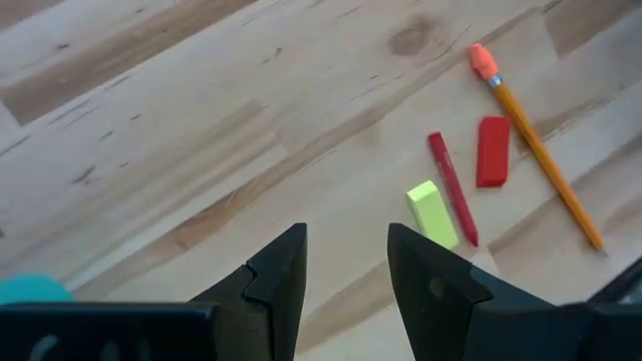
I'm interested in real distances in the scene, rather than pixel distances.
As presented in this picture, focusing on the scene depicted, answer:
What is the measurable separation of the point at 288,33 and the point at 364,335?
0.675 ft

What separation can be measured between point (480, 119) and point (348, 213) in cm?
11.6

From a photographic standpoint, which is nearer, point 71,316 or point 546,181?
point 71,316

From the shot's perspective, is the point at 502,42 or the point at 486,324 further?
the point at 502,42

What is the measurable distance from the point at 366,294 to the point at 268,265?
16.6 cm

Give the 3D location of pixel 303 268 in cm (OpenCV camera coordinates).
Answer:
(-0.6, 2.5, 9.5)

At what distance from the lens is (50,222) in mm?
179

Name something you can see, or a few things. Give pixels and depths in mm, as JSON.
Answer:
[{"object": "yellow-green eraser", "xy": [432, 213], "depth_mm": 223}, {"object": "red eraser", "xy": [493, 150], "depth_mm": 228}, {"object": "short red stick", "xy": [453, 189], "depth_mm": 225}, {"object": "orange pencil", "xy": [543, 150], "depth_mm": 236}]

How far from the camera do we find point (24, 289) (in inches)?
6.99

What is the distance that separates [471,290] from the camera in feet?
0.208

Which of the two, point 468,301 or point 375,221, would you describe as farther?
point 375,221

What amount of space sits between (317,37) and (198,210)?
0.129 m

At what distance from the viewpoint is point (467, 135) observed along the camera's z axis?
22.9cm

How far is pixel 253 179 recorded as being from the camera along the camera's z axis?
0.201 metres

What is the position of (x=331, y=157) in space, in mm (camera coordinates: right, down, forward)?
(5, -16, 210)

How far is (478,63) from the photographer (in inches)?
8.67

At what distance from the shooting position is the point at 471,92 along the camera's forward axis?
0.227 metres

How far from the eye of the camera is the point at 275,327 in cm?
6.0
